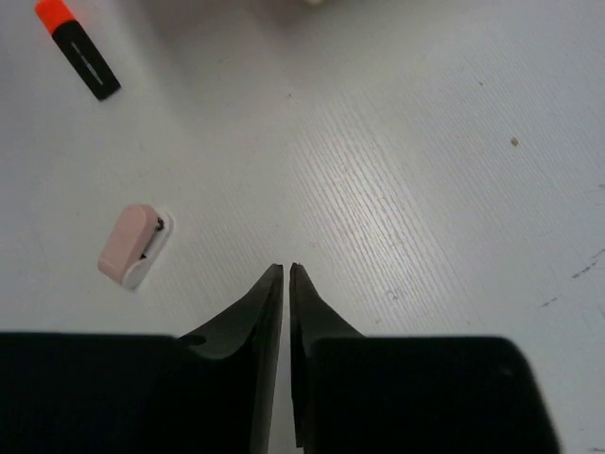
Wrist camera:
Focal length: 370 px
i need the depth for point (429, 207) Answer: 0.292 meters
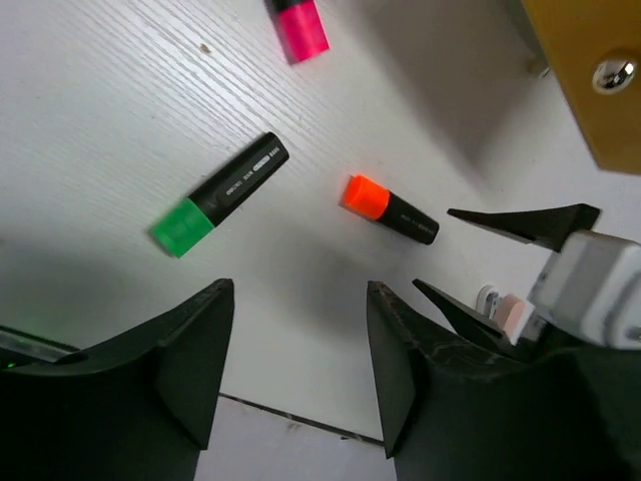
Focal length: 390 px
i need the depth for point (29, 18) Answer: 0.204 meters
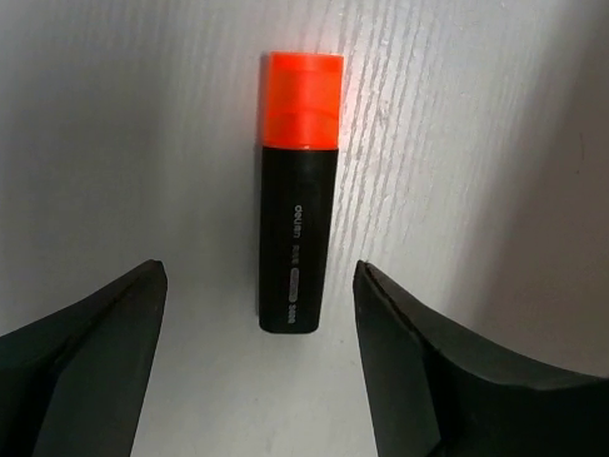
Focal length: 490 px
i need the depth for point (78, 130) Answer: 0.172 meters
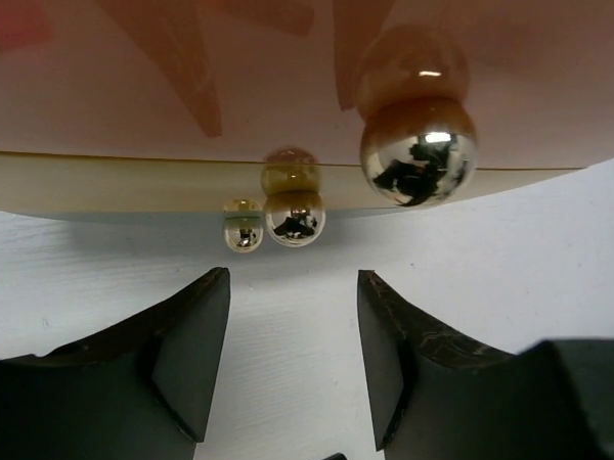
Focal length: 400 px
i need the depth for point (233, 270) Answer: 0.274 meters
